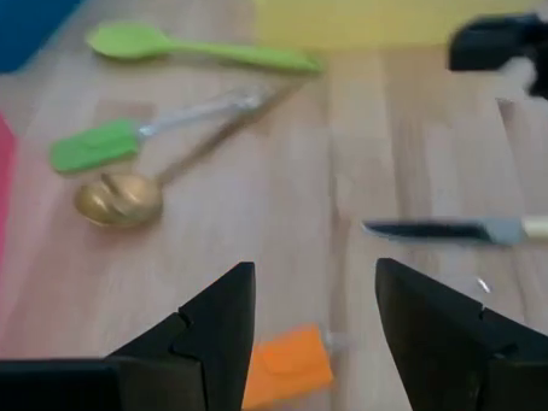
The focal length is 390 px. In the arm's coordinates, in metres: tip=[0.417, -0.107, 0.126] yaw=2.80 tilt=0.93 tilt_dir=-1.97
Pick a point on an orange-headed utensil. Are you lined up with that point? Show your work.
Orange-headed utensil: pixel (291, 360)
Where the gripper would land if it went straight down: (279, 365)
Offset right in the picture: about 0.007 m
Offset up in the picture: about 0.002 m
Picture right, in the arm's axes = (cos(yaw), sin(yaw)) = (cos(2.80), sin(2.80)) = (-0.942, 0.335)
Picture up, in the arm's axes = (-sin(yaw), cos(yaw)) = (-0.335, -0.942)
Move = offset right * picture right + offset up * picture up = 0.007 * (-0.942, 0.335) + 0.002 * (-0.335, -0.942) = (-0.007, 0.000) m
New position = tip + move = (0.417, -0.107) + (-0.007, 0.000) = (0.410, -0.107) m
Distance to move = sqrt((-0.007)^2 + 0.000^2) = 0.007 m
Lined up (within 0.02 m)? 0.007 < 0.02, so yes
